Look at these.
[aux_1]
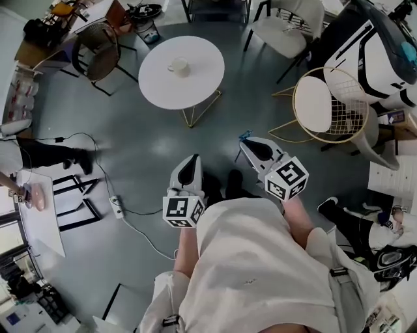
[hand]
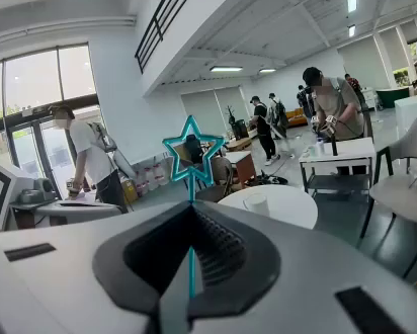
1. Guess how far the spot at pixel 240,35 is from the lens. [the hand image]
234 cm
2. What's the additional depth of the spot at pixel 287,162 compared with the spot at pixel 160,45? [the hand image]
114 cm
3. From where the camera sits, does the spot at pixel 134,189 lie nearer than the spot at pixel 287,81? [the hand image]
yes
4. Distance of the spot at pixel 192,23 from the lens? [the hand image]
148 cm
